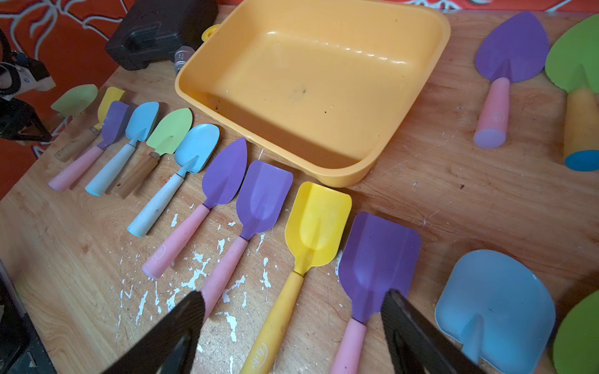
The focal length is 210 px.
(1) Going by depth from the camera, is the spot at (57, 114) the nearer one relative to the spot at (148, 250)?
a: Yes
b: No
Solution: b
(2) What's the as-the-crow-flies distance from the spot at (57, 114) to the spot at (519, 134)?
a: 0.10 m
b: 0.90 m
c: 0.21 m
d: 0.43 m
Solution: b
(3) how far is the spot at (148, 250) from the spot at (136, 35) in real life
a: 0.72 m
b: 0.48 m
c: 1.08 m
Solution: b
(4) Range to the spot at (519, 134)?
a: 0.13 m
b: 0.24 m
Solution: b
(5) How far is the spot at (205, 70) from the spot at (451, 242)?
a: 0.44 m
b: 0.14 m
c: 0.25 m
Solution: a
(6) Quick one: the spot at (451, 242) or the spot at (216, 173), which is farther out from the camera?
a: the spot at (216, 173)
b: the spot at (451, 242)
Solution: a
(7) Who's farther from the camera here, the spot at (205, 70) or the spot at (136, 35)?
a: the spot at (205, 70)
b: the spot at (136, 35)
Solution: b
